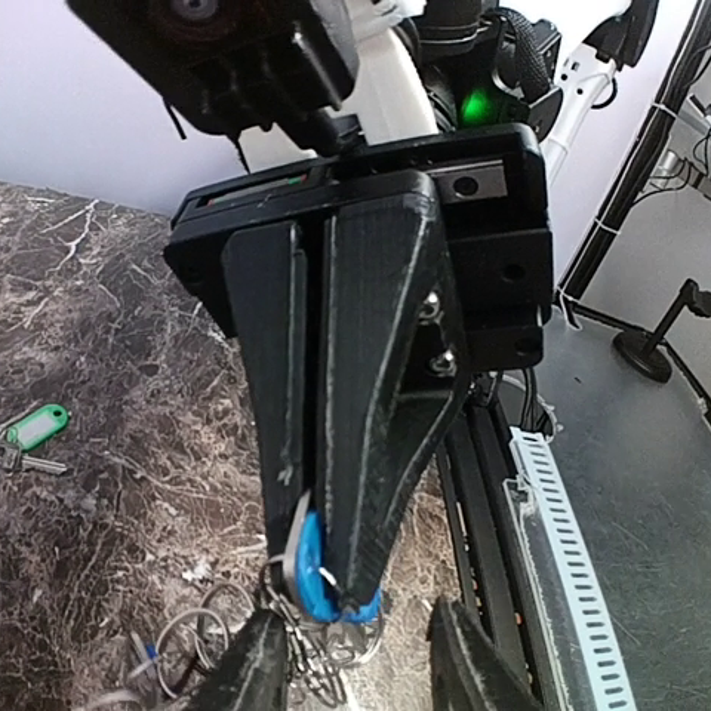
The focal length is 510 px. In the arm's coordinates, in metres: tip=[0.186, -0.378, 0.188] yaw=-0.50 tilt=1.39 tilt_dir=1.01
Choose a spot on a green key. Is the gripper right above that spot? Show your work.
Green key: pixel (52, 418)
Spot straight below the gripper: (360, 627)
Error right in the image ≈ -0.163 m
Error up in the image ≈ 0.182 m
Image right, in the arm's axes = (cos(yaw), sin(yaw)) = (cos(-0.50), sin(-0.50)) = (0.878, -0.479)
Image up, in the arm's axes = (-sin(yaw), cos(yaw)) = (0.479, 0.878)
Move = error right · image right + error up · image up = -0.163 · (0.878, -0.479) + 0.182 · (0.479, 0.878) = (-0.056, 0.238) m
Target = tip + move = (0.186, -0.378) + (-0.056, 0.238) = (0.130, -0.140) m
Length of the move = √((-0.056)² + 0.238²) = 0.244 m
Lined up (within 0.02 m)? 0.244 ≥ 0.02, so no
